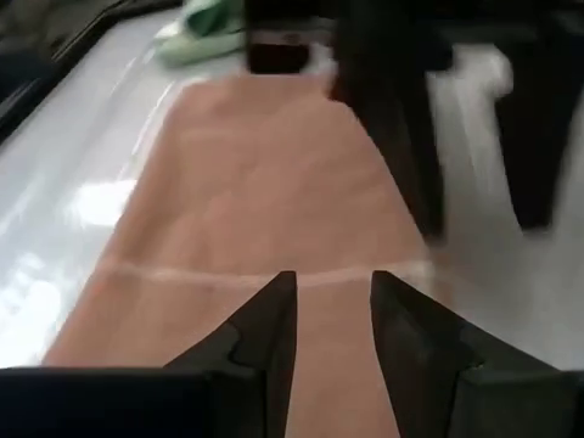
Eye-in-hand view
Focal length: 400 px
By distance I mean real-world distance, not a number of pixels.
Based on this photo, what's the distance between point [552, 39] and point [428, 275]? 0.103 meters.
From the camera, how far is point [82, 135]? 0.366 meters.
distance camera point [552, 39] 0.137 meters.
Point [82, 135] from point [416, 69], distance? 0.332 meters.
Hey, which is nearer the camera, point [428, 275] or point [416, 69]? Point [416, 69].
Point [59, 312] is how far from the camera? 0.227 meters.
Is point [162, 46] more remote from the camera than point [203, 111]? Answer yes or no. Yes.
Measure point [203, 111] to point [162, 46], straight line. 0.158 meters.
